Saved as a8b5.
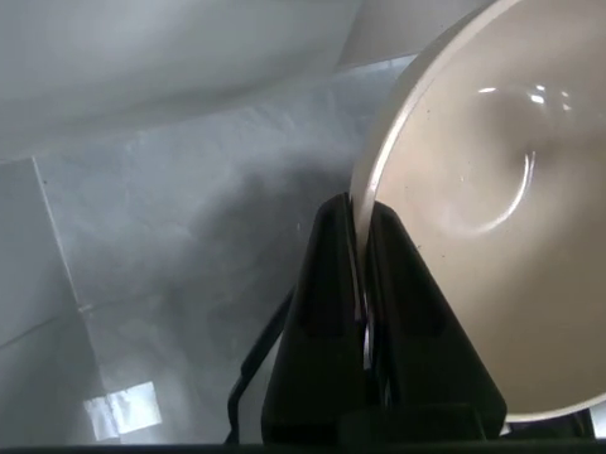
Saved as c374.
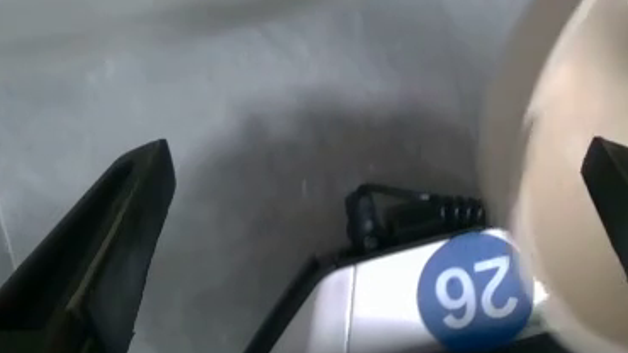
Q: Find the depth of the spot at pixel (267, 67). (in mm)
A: 631
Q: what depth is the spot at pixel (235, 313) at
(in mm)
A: 658
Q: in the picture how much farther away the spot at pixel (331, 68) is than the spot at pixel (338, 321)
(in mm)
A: 206
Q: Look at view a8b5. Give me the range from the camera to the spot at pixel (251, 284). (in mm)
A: 640
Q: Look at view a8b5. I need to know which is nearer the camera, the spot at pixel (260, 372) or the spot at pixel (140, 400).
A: spot at pixel (260, 372)
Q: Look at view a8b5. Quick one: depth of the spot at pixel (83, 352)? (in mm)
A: 631
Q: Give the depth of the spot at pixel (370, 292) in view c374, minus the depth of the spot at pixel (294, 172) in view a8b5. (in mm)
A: -192
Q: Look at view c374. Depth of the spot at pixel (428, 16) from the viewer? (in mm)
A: 639
